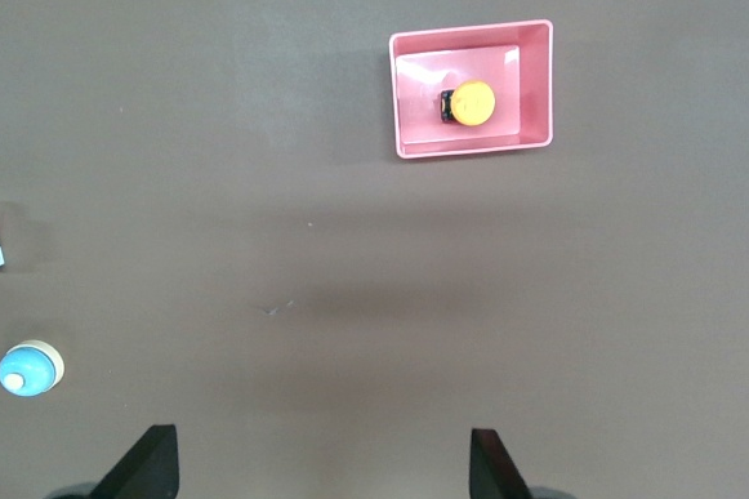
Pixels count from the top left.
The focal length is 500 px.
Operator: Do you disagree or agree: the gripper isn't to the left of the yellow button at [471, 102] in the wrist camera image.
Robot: Disagree
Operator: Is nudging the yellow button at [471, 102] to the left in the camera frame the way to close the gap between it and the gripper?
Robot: Yes
